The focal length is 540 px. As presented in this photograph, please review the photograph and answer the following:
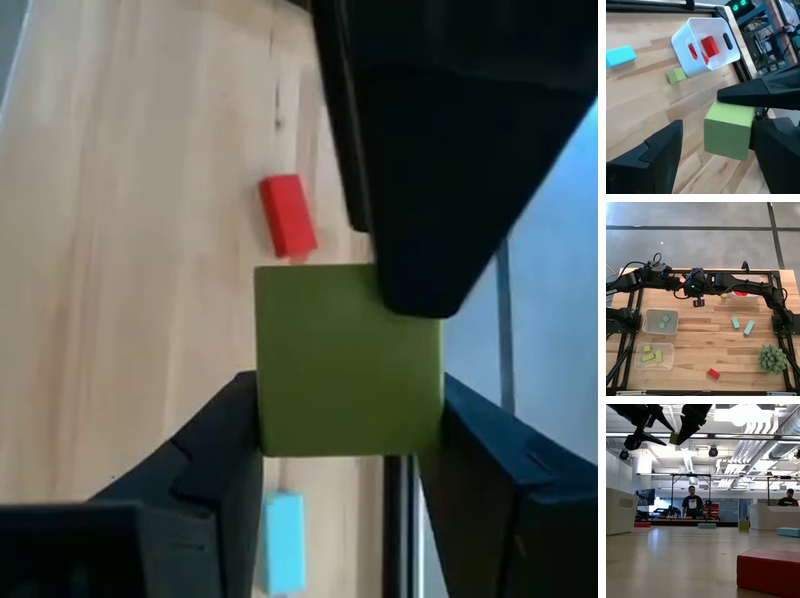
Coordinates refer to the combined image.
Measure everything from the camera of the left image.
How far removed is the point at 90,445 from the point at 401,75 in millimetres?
310

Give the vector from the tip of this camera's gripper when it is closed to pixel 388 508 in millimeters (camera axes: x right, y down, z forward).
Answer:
(64, 152, 328)

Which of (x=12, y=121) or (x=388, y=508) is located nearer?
(x=12, y=121)

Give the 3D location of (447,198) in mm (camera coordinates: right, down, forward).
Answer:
(21, -14, 76)

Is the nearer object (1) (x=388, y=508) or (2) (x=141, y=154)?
(2) (x=141, y=154)

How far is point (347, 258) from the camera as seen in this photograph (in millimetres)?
452

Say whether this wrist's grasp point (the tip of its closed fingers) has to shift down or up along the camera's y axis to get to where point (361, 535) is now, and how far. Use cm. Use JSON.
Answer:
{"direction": "down", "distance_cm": 16.6}

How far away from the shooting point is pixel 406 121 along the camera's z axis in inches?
2.76

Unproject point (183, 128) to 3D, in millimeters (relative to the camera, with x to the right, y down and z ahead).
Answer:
(-83, -123, 386)

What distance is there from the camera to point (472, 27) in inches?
2.53

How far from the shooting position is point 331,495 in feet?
1.35

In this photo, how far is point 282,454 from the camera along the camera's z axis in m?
0.09

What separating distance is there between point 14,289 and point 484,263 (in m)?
0.30

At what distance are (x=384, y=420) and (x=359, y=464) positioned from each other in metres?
0.36

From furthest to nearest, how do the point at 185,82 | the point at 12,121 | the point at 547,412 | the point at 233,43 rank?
the point at 547,412
the point at 233,43
the point at 185,82
the point at 12,121

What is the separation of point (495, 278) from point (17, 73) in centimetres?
187.5

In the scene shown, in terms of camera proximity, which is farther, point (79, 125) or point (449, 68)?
point (79, 125)

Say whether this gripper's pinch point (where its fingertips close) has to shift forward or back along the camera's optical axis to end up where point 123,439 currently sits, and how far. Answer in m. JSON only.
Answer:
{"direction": "forward", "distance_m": 0.221}

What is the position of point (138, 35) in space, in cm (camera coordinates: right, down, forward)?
(-11.4, -18.7, 37.7)

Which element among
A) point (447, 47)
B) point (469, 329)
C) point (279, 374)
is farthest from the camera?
point (469, 329)

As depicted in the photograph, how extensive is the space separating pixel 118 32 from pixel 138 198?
119 millimetres

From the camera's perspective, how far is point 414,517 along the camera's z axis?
439 millimetres

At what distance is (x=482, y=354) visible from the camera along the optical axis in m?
1.87

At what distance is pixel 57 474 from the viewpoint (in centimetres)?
30.6

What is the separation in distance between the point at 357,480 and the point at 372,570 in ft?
0.23

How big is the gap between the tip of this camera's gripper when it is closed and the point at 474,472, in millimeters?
45

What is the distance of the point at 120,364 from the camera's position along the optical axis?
13.21 inches
